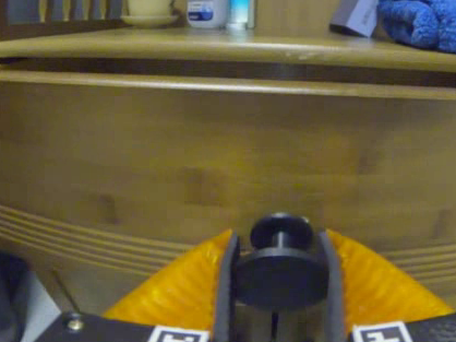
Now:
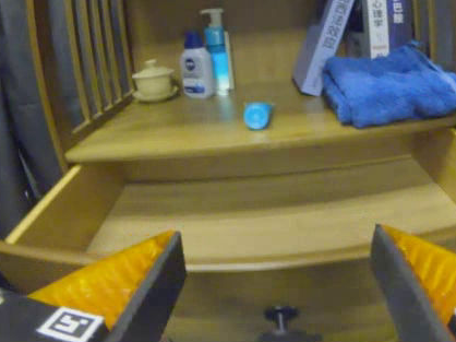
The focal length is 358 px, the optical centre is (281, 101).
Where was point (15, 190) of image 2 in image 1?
out of view
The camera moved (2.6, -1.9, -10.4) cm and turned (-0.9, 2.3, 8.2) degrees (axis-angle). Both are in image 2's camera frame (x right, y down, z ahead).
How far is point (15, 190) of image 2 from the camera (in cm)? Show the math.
In image 1: out of view, so can't triangulate
Depth ≈ 68.6 cm
